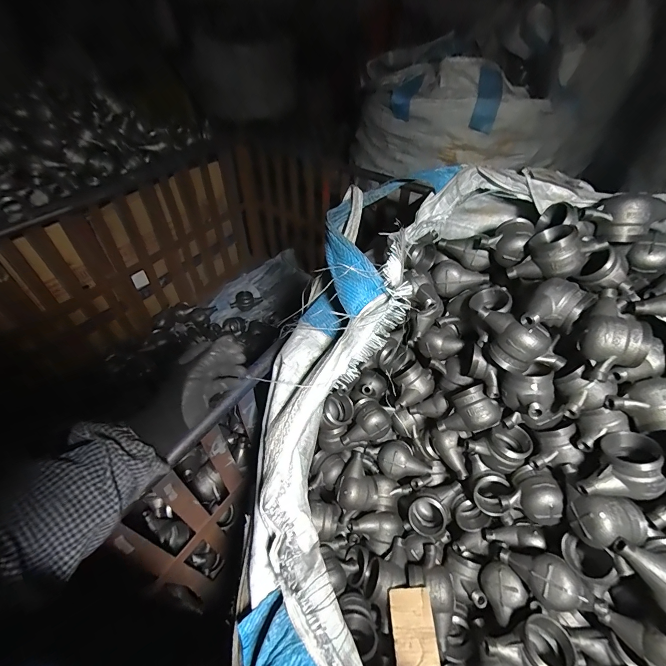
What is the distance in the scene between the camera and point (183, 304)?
162.0cm

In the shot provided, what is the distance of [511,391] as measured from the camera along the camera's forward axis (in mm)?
615

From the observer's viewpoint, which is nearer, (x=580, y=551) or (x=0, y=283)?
(x=580, y=551)

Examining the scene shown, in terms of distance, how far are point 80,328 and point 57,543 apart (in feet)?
4.03

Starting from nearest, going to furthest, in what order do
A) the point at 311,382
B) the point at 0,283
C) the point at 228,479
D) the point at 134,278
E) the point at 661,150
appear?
1. the point at 311,382
2. the point at 228,479
3. the point at 0,283
4. the point at 134,278
5. the point at 661,150

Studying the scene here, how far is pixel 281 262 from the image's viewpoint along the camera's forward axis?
1.91m

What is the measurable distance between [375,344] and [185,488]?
0.43m

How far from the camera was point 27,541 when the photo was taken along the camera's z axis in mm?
309

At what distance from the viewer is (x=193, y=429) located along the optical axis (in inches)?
21.87

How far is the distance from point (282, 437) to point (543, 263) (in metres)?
0.57

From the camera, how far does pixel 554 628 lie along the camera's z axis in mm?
564

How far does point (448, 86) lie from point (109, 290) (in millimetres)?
1656

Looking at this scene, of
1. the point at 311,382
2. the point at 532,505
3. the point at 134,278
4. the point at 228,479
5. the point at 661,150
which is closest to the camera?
the point at 311,382

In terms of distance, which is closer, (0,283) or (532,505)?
(532,505)

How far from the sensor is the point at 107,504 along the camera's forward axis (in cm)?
34.6

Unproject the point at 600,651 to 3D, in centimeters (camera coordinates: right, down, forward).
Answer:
(43.5, 51.8, 54.8)

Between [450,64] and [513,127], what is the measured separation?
1.266 feet

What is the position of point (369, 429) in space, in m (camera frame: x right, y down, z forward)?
(0.087, 0.229, 0.796)

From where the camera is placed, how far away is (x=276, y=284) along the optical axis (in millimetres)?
1851

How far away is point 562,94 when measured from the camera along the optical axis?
1.50 meters

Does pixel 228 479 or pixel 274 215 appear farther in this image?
pixel 274 215

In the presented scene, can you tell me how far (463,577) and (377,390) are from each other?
425mm

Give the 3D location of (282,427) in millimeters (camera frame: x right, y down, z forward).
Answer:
(-80, 148, 529)
